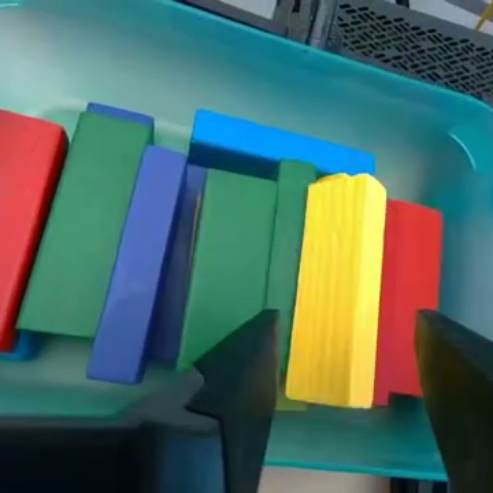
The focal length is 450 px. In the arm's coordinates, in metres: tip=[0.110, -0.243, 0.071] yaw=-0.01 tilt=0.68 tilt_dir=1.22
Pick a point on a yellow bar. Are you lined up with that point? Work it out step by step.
Yellow bar: pixel (336, 280)
Spot straight below the gripper: (316, 333)
Error right in the image ≈ 0.006 m
Error up in the image ≈ 0.016 m
Image right, in the arm's axes = (cos(yaw), sin(yaw)) = (cos(-0.01), sin(-0.01)) = (1.000, -0.010)
Image up, in the arm's axes = (-sin(yaw), cos(yaw)) = (0.010, 1.000)
Move = error right · image right + error up · image up = 0.006 · (1.000, -0.010) + 0.016 · (0.010, 1.000) = (0.006, 0.016) m
New position = tip + move = (0.110, -0.243) + (0.006, 0.016) = (0.116, -0.227) m
Length of the move = √(0.006² + 0.016²) = 0.017 m
Lined up (within 0.02 m)? 0.017 < 0.02, so yes
